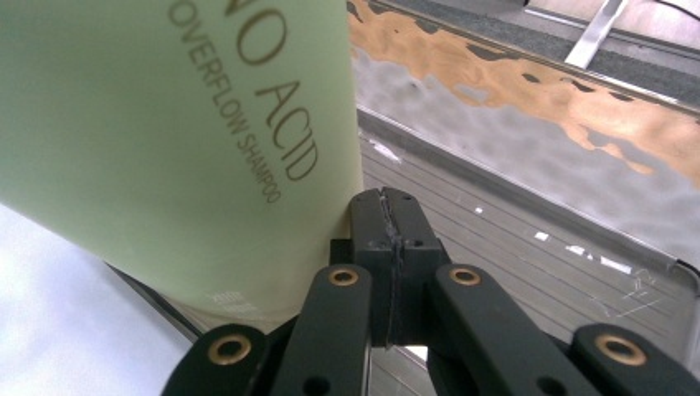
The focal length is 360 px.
Operator: What's the distance from my viewpoint to the tray floor at pixel (x=529, y=248)?
Robot: 0.178 meters
Operator: Let me know the depth of the surface at (x=486, y=208).
Robot: 0.191 meters
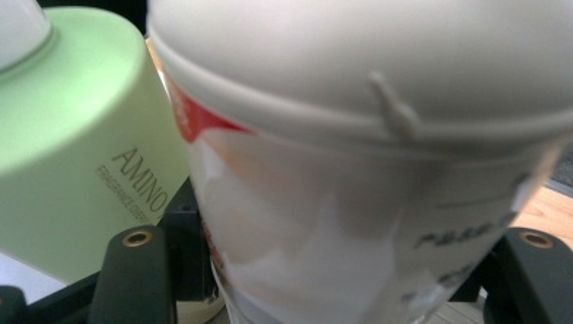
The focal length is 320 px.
Operator: What's the distance from my viewpoint to the green bottle at pixel (x=70, y=130)?
Robot: 0.082 meters
Operator: Let me know the depth of the surface at (x=180, y=244).
Robot: 0.078 meters
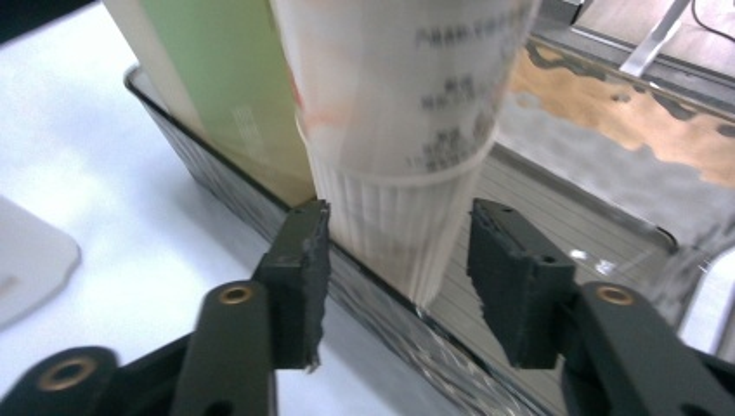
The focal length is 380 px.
Operator: What's the distance from my viewpoint to the tray wall at pixel (x=215, y=163)?
Robot: 0.160 meters
Operator: Let me know the depth of the surface at (x=103, y=23).
Robot: 0.347 meters
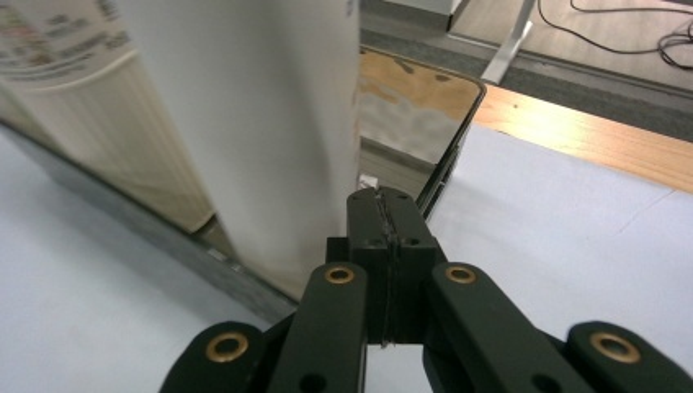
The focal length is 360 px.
Operator: What's the distance from my viewpoint to the surface at (x=126, y=171)?
Robot: 0.167 meters
Operator: Let me know the depth of the surface at (x=407, y=45).
Robot: 1.453 meters
